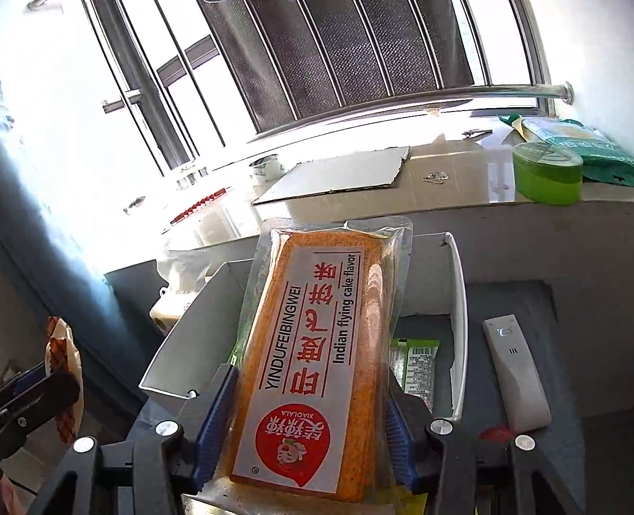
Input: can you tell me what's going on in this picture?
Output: a black gripper is holding a clear packet of orange indian flying cake in front of an open white box, with a cluttered ledge and a barred window behind.
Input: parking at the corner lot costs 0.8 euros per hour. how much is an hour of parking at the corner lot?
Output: 0.8 euros
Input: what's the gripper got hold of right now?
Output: a clear packet of orange flying cake
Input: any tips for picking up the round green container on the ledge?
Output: grip the sides gently, keep it level
Input: Out of the white remote @ <517, 376> and point <139, 252>, which is closer in? Format: JSON
Output: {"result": "white remote @ <517, 376>"}
